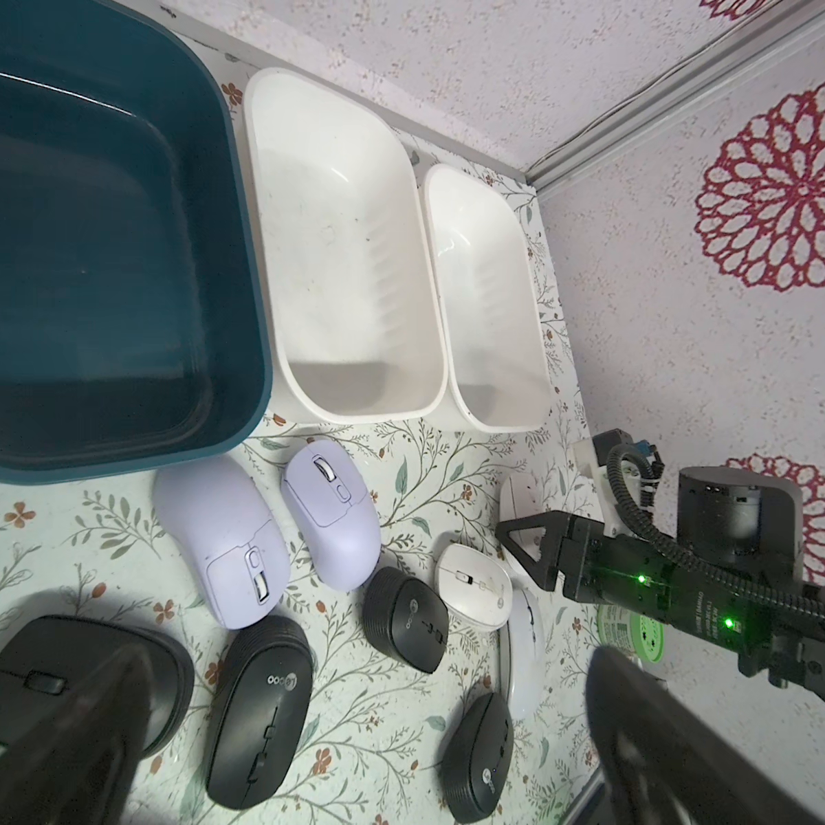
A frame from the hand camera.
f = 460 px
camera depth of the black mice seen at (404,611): 36 cm
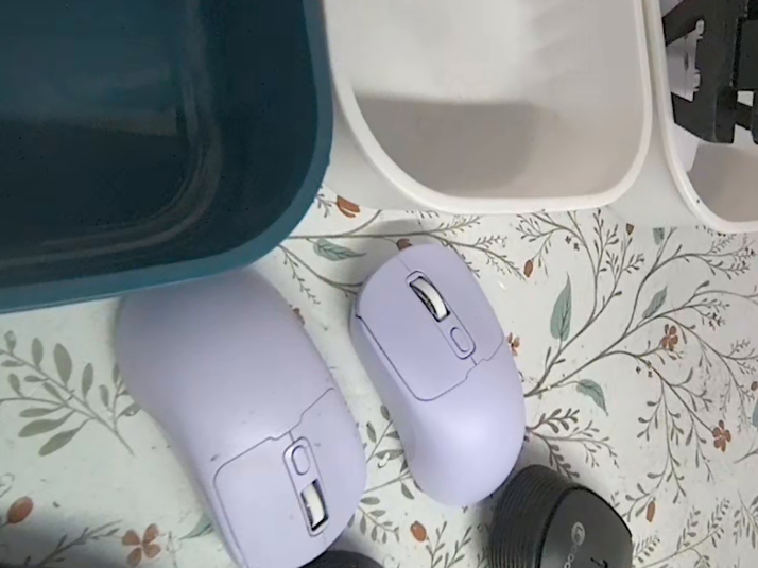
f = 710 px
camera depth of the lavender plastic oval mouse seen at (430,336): 29 cm
